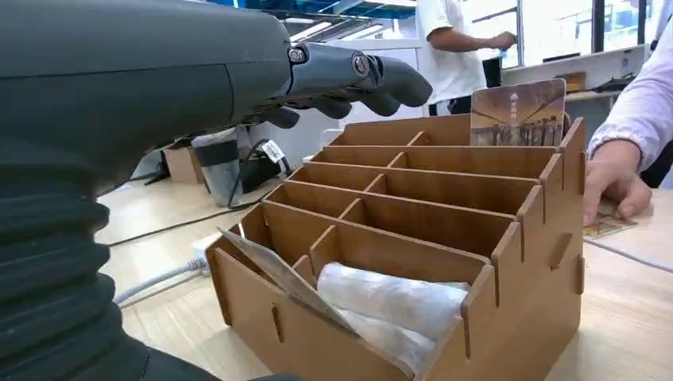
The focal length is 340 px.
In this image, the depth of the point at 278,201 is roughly 26 cm.
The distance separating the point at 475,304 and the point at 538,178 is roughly 7 cm.
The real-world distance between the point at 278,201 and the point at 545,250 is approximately 18 cm.
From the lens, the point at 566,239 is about 17 cm away.
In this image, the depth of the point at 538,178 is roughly 15 cm.
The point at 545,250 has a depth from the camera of 15 cm.
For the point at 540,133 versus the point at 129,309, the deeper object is the point at 129,309.
